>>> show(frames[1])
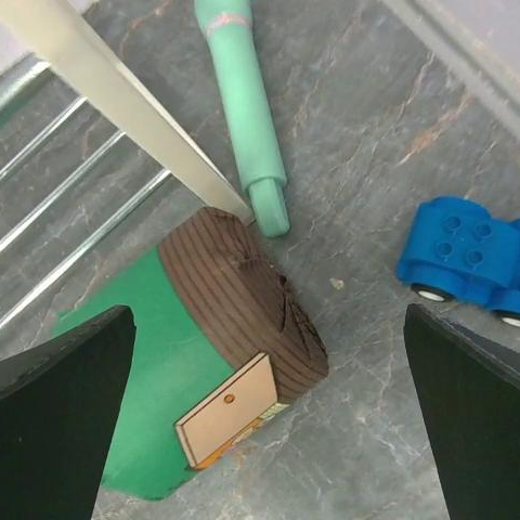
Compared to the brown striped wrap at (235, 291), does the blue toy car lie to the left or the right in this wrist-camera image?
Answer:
Right.
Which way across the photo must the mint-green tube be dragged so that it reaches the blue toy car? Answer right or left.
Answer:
Right.
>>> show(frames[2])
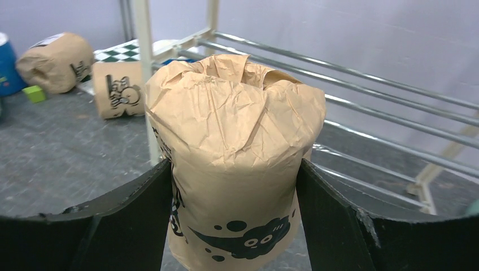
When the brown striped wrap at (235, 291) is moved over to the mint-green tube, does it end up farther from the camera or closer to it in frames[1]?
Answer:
Farther.
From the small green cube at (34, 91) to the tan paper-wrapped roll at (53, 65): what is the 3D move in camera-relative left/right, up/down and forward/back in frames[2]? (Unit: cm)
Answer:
Right: 4.6 centimeters, up: 5.3 centimeters and back: 0.7 centimeters.
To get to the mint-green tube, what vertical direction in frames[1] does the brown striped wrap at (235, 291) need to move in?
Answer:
Up.
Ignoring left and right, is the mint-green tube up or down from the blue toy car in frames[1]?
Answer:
Up.
